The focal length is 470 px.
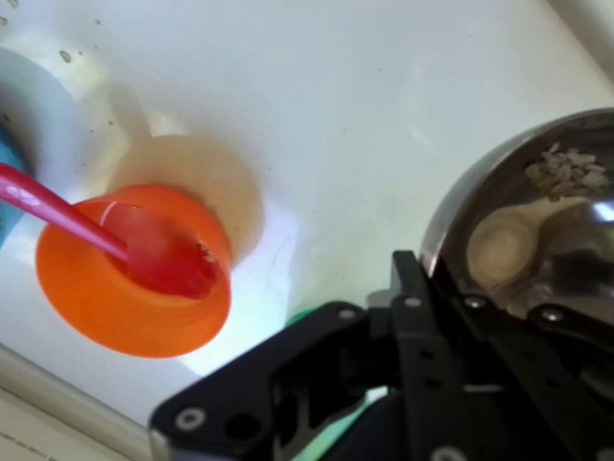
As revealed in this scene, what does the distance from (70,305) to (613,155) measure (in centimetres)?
31.1

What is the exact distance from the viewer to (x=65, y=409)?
1.401 feet

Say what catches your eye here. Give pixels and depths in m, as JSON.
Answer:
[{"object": "red spoon", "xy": [54, 208], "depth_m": 0.255}]

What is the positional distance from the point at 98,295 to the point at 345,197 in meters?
0.183

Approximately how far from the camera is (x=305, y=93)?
0.263 meters

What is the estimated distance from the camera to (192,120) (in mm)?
281

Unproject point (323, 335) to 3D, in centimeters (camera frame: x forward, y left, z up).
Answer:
(11.0, -0.4, -2.5)

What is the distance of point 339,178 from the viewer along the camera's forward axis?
28.6 cm

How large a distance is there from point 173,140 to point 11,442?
29.8cm

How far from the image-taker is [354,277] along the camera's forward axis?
0.323 meters

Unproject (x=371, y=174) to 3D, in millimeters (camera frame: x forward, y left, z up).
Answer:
(282, -39, 34)

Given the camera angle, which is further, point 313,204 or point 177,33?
point 313,204

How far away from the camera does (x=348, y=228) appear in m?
0.303

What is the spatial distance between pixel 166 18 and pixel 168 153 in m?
0.077

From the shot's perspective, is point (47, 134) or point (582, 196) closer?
point (582, 196)

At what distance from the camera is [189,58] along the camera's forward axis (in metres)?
0.262

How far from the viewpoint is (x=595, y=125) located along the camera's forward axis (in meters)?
0.148

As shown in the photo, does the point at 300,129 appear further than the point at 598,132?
Yes
